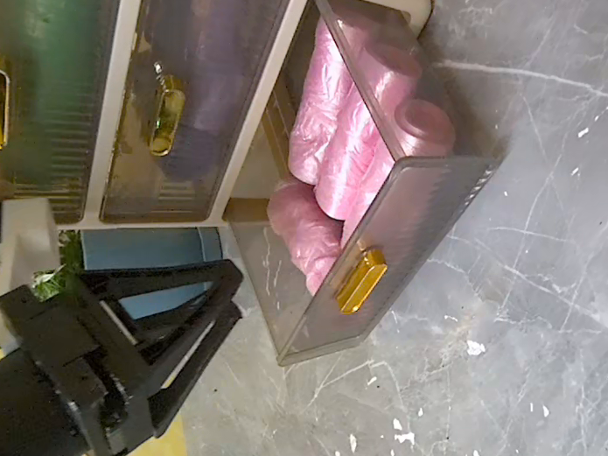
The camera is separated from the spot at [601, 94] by 0.246 meters.
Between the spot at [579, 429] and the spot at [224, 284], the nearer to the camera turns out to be the spot at [579, 429].
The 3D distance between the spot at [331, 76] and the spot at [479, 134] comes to 0.104 meters.
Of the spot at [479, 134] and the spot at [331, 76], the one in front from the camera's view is the spot at [479, 134].
